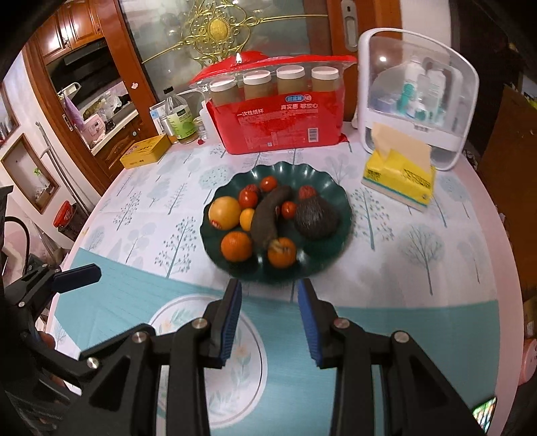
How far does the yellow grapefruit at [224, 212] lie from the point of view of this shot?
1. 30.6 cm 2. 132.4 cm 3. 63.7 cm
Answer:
1.
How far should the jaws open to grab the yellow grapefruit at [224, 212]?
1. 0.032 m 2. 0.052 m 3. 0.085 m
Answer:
2.
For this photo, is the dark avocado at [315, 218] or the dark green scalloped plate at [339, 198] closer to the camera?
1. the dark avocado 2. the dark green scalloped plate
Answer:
1.
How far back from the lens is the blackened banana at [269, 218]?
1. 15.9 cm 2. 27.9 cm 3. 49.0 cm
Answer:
2.
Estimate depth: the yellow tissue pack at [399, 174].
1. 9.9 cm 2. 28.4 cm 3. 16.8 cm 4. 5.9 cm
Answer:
2.
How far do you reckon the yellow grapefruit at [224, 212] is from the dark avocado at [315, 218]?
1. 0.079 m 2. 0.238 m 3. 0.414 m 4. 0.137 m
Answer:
4.
